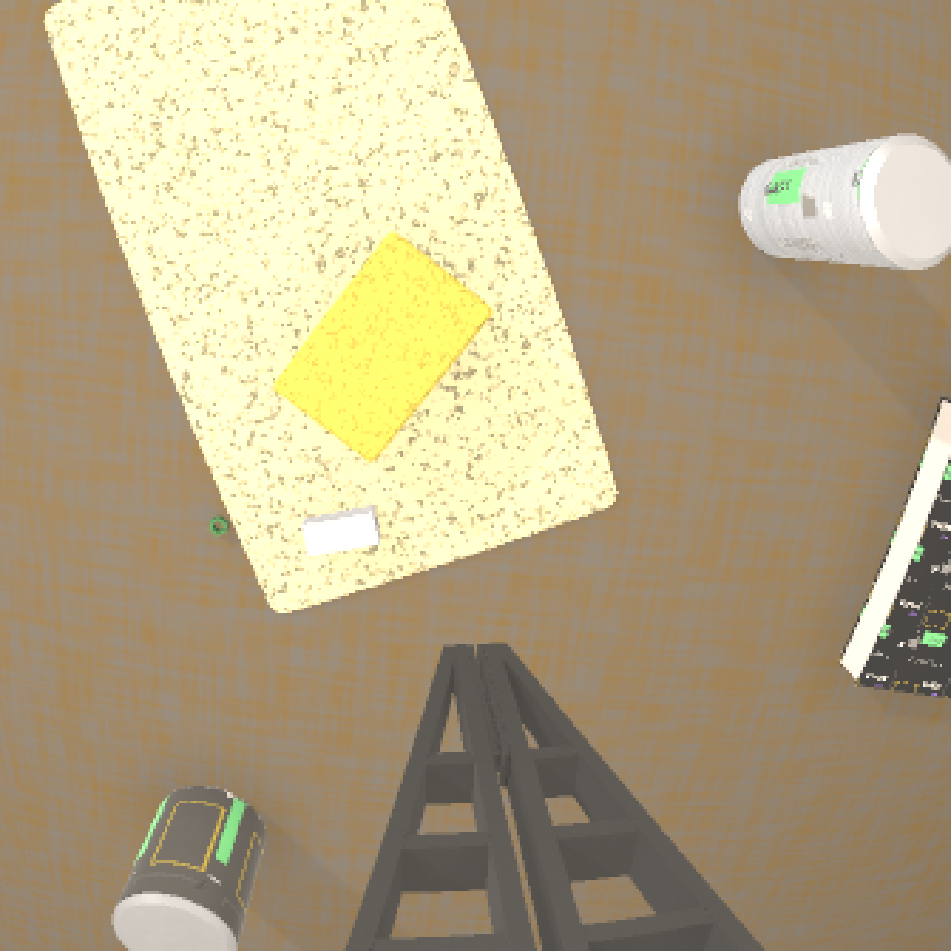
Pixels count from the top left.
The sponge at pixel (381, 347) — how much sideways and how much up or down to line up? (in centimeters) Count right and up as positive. (-1.1, 1.0)
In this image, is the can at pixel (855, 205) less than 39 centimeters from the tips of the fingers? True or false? True
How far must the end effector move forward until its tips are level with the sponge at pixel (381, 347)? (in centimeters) 26.4
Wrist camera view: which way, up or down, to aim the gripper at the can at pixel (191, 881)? down
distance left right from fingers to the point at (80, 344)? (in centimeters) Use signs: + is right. -17.6
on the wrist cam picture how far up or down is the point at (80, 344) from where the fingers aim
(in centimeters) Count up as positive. 0.7
